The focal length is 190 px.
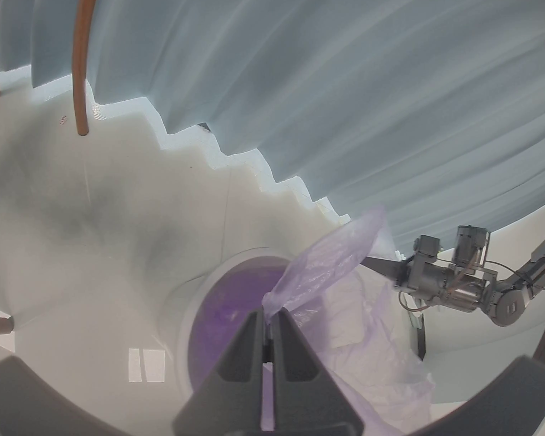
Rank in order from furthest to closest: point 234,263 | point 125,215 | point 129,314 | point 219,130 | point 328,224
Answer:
1. point 328,224
2. point 219,130
3. point 125,215
4. point 129,314
5. point 234,263

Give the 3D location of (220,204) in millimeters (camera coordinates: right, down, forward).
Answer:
(-141, -37, 488)

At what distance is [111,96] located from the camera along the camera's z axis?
0.301 metres

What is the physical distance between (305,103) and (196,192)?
370mm

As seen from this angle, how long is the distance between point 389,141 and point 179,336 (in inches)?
26.88

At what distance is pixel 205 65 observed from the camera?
26.8 centimetres

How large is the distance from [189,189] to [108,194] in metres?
0.194

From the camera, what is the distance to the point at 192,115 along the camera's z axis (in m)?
0.414

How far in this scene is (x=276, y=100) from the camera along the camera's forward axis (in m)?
0.352

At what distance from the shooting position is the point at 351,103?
1.314 feet

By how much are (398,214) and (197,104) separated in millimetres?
1029

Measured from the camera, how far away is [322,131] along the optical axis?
1.550 feet

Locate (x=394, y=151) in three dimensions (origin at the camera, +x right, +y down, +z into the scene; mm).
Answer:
(395, -210, 514)

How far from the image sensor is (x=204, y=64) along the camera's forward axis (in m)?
0.268

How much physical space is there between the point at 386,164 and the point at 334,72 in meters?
0.344

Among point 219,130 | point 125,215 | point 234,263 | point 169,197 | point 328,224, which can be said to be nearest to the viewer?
point 234,263

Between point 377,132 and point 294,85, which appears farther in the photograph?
point 377,132

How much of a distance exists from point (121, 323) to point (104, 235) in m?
0.169

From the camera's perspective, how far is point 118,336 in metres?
0.232

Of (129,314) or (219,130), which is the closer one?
(129,314)

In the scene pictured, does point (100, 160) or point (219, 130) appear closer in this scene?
point (100, 160)

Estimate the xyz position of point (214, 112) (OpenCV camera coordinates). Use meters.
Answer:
(-0.160, -0.297, 0.461)

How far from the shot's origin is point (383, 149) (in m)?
0.532
